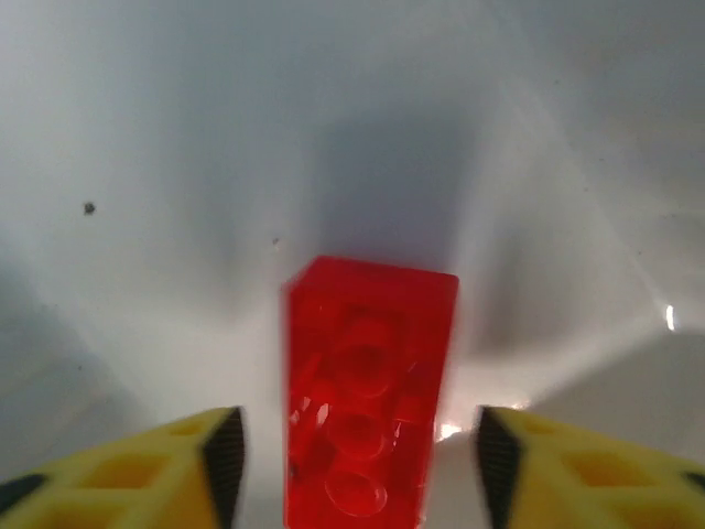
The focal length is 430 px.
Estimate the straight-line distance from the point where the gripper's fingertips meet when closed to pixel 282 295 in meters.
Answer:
0.037

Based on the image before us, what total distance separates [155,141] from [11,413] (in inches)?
2.87

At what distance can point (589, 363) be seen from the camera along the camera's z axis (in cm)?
10.0

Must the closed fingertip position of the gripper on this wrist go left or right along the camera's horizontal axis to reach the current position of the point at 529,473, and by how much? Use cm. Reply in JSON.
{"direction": "right", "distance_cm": 2.7}

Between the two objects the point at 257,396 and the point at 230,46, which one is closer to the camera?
the point at 230,46

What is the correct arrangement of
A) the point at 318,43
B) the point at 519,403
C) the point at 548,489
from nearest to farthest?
the point at 548,489 < the point at 318,43 < the point at 519,403

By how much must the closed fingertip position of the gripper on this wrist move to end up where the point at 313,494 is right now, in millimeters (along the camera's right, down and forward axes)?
(-10, 15, 1)

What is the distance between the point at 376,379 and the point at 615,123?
66 mm

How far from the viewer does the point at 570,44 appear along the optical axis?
0.077m

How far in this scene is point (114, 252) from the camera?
0.370 feet

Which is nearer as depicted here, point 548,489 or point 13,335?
point 548,489

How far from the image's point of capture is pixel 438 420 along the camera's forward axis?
113 mm

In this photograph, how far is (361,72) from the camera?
0.087 metres

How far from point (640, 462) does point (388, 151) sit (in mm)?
71

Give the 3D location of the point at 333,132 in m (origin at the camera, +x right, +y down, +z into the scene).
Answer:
(-0.005, -0.029, 0.093)

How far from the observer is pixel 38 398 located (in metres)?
0.107

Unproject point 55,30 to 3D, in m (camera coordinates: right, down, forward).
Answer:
(-0.067, -0.054, 0.096)

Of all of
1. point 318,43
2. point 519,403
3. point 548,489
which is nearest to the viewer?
point 548,489

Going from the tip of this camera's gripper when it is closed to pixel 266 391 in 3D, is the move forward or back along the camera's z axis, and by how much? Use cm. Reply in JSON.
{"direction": "forward", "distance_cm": 2.7}

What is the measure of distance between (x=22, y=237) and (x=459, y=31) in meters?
0.119

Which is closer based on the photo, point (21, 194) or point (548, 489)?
point (548, 489)

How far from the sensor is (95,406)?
117 mm

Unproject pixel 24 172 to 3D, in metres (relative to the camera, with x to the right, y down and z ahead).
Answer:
(-0.084, -0.025, 0.109)

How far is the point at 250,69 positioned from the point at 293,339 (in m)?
0.057

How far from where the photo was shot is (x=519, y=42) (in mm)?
79

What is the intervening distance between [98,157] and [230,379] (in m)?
0.067

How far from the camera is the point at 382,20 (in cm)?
8.3
